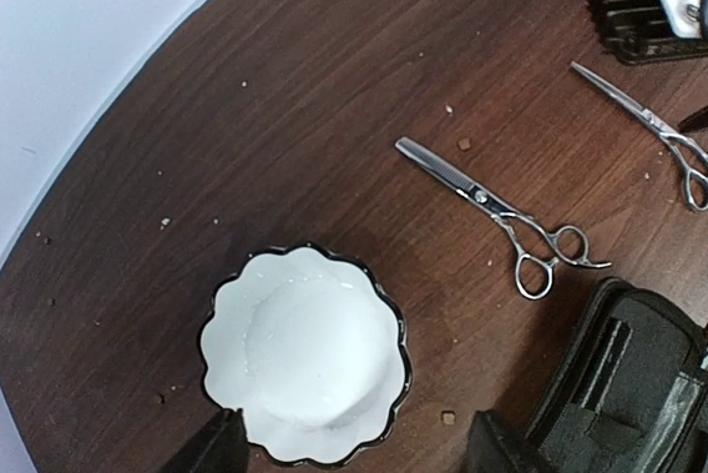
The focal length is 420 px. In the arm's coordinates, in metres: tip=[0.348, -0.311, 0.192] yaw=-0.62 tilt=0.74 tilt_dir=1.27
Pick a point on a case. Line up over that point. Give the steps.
Case: at (637, 421)
Where the gripper would land: (433, 368)
Gap right in the picture ≈ 0.135 m
Gap up in the picture ≈ -0.043 m
Picture right, in the arm's axes = (cos(yaw), sin(yaw)) = (cos(-0.62), sin(-0.62)) = (0.814, -0.581)
Picture up, in the arm's axes = (-sin(yaw), cos(yaw)) = (0.581, 0.814)
Move = gap right × picture right + gap up × picture up = 0.135 × (0.814, -0.581) + (-0.043) × (0.581, 0.814) = (0.085, -0.113) m
Goal = tip + move = (0.348, -0.311) + (0.085, -0.113) = (0.433, -0.424) m
Length of the move = √(0.085² + (-0.113)²) = 0.141 m
Lined up before the move (within 0.02 m)? 0.141 ≥ 0.02, so no
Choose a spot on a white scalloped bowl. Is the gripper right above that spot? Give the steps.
White scalloped bowl: at (302, 343)
Where the gripper would land: (433, 368)
Gap right in the picture ≈ -0.088 m
Gap up in the picture ≈ 0.016 m
Picture right, in the arm's axes = (cos(yaw), sin(yaw)) = (cos(-0.62), sin(-0.62)) = (0.814, -0.581)
Picture up, in the arm's axes = (-sin(yaw), cos(yaw)) = (0.581, 0.814)
Move = gap right × picture right + gap up × picture up = -0.088 × (0.814, -0.581) + 0.016 × (0.581, 0.814) = (-0.062, 0.064) m
Goal = tip + move = (0.348, -0.311) + (-0.062, 0.064) = (0.286, -0.247) m
Length of the move = √((-0.062)² + 0.064²) = 0.089 m
Lined up (within 0.02 m)? 0.089 ≥ 0.02, so no
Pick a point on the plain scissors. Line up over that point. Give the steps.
Plain scissors: at (455, 179)
Where the gripper would land: (433, 368)
Gap right in the picture ≈ 0.020 m
Gap up in the picture ≈ 0.126 m
Picture right, in the arm's axes = (cos(yaw), sin(yaw)) = (cos(-0.62), sin(-0.62)) = (0.814, -0.581)
Picture up, in the arm's axes = (-sin(yaw), cos(yaw)) = (0.581, 0.814)
Move = gap right × picture right + gap up × picture up = 0.020 × (0.814, -0.581) + 0.126 × (0.581, 0.814) = (0.089, 0.091) m
Goal = tip + move = (0.348, -0.311) + (0.089, 0.091) = (0.437, -0.220) m
Length of the move = √(0.089² + 0.091²) = 0.127 m
Lined up before the move (within 0.02 m)? 0.127 ≥ 0.02, so no
